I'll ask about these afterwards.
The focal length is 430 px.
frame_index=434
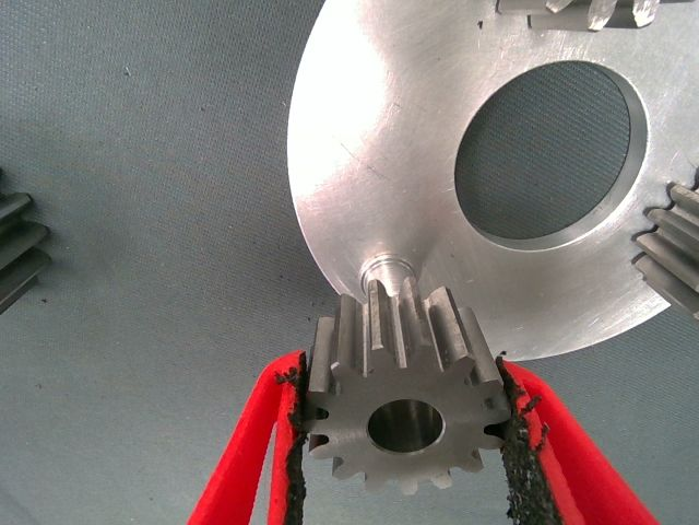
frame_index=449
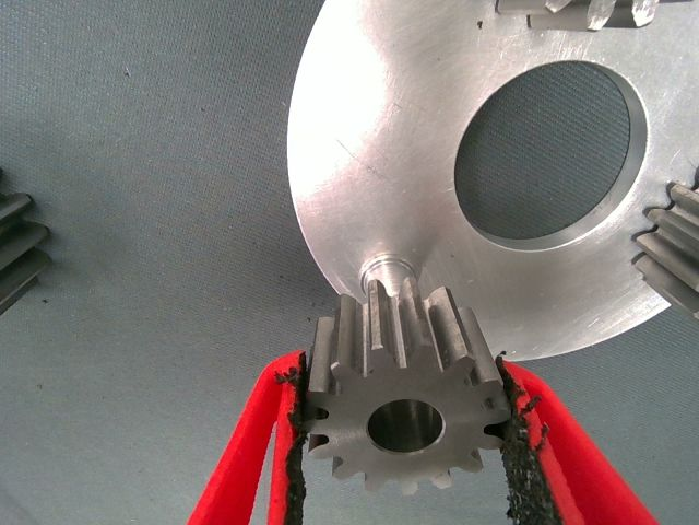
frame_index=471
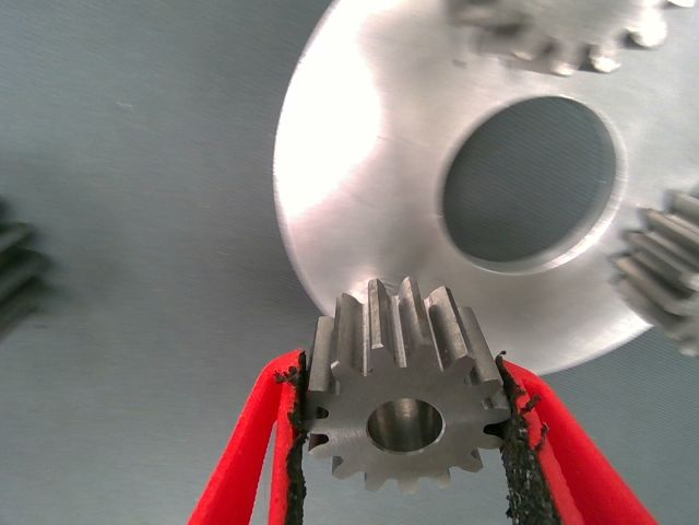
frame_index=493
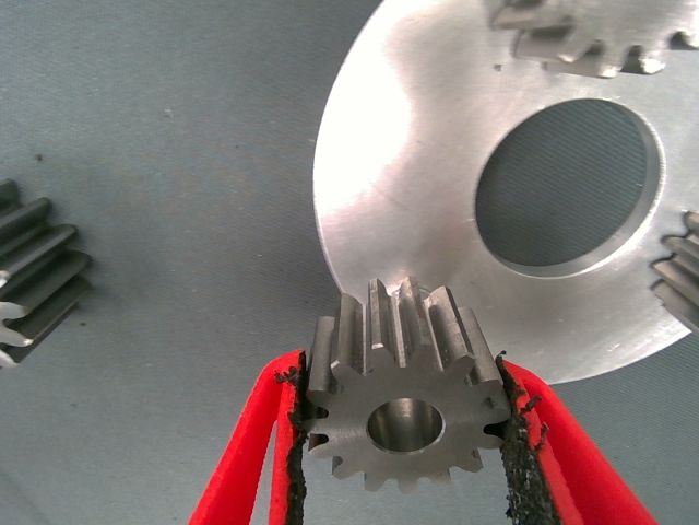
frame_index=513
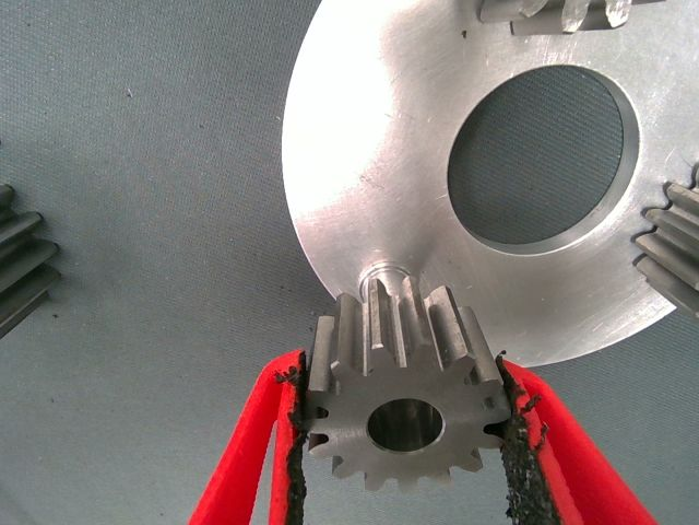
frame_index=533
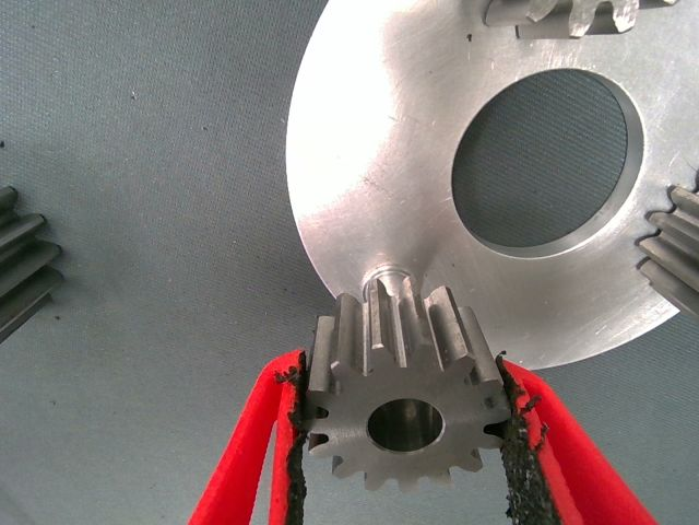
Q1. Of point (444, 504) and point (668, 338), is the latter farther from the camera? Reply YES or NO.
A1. NO

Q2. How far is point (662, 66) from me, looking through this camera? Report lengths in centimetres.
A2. It's about 10.4 centimetres away.

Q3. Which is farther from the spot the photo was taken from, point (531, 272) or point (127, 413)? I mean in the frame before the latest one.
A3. Point (127, 413) is further.

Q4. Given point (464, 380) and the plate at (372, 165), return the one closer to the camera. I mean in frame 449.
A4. Point (464, 380), it seems.

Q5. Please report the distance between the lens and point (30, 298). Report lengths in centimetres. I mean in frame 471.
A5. Its depth is about 12.6 centimetres.

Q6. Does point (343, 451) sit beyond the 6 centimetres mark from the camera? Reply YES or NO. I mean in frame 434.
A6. YES

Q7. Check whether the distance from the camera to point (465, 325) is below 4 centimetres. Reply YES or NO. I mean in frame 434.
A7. NO

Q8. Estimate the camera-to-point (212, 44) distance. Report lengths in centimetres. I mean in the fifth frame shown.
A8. Maybe 10.6 centimetres.

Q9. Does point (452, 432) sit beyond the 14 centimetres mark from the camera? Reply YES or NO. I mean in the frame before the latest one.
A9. NO

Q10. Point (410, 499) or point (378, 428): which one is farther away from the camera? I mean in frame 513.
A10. Point (410, 499) is further.

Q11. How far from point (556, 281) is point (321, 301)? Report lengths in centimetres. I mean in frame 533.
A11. Straight line: 7.4 centimetres.

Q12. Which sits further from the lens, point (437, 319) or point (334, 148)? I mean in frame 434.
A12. The more distant is point (334, 148).

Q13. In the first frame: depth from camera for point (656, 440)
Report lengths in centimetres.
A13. Close to 18.6 centimetres.

